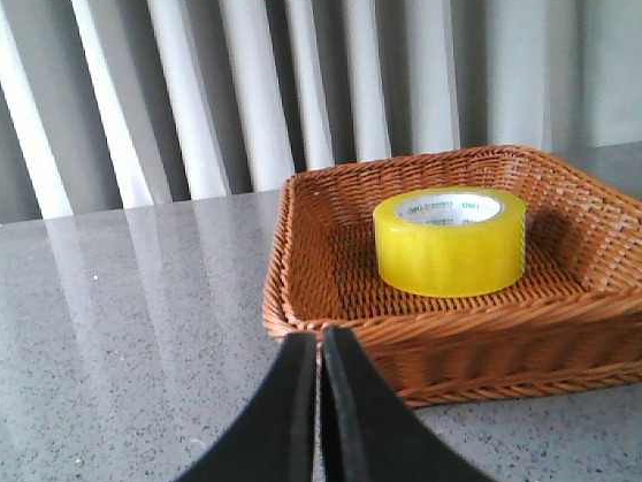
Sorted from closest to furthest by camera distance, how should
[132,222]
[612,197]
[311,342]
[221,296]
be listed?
[311,342] < [612,197] < [221,296] < [132,222]

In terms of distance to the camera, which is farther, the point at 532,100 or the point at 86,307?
the point at 532,100

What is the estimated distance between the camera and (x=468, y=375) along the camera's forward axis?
29.9 cm

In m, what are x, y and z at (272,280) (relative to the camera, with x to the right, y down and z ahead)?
(-0.029, 0.023, 0.337)

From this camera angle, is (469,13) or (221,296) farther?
(469,13)

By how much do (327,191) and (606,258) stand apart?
0.877 ft

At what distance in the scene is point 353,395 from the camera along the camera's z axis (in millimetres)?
85

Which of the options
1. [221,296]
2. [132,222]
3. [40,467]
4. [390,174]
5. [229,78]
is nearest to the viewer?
[40,467]

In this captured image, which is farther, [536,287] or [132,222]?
[132,222]

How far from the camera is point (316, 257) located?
45.2 cm

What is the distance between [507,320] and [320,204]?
31.4cm

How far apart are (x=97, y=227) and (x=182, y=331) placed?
1.134 feet

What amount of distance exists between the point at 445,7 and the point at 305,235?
39.7cm

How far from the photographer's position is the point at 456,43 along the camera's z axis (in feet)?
2.370

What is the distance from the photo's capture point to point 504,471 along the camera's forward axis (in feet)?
0.869

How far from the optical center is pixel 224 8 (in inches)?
28.18

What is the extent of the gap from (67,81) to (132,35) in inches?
4.29

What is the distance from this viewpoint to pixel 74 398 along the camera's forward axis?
372 millimetres

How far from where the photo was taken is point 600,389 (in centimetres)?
30.6

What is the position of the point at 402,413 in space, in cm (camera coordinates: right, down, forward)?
(1.1, 2.4, 8.0)

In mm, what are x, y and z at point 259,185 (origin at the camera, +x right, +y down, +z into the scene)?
(-87, -78, 797)

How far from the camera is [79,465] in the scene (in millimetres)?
311

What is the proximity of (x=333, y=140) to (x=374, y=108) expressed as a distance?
0.073 meters
